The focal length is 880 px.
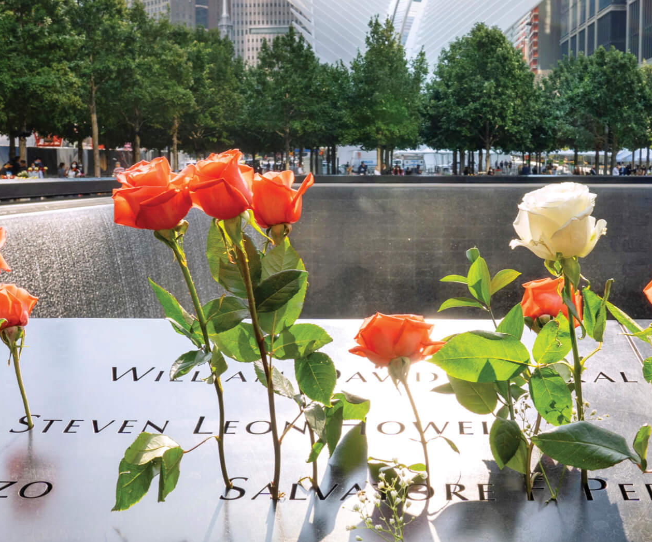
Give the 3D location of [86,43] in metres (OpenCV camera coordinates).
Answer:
(-8.98, -8.52, 33.11)

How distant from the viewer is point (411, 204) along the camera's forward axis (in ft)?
41.9

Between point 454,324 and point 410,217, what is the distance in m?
9.80

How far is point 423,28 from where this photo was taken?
64.5 metres

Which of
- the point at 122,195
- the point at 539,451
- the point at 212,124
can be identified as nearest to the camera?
the point at 122,195

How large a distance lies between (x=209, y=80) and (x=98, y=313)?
40.3 metres

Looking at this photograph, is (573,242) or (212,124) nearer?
(573,242)

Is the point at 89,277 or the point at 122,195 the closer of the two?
the point at 122,195

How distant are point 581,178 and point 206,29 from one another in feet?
124

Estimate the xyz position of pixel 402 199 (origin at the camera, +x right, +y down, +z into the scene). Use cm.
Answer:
(111, -104, 1286)

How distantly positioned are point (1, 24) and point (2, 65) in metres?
1.43

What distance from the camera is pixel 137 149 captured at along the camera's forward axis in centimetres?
3831

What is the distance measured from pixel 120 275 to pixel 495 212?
6586 millimetres

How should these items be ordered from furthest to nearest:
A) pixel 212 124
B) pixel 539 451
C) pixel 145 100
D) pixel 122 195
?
pixel 212 124, pixel 145 100, pixel 539 451, pixel 122 195

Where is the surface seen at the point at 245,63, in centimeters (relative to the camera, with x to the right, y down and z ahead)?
(-566, -1452, 6215)

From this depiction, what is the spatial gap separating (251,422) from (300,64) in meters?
39.4

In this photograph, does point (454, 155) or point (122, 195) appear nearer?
point (122, 195)

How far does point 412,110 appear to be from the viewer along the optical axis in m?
40.0

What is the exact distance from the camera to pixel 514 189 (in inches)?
539

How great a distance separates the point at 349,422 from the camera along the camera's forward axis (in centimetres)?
226

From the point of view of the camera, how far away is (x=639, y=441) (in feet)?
3.54

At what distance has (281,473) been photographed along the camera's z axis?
1945 millimetres

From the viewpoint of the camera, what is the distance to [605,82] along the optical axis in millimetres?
39268
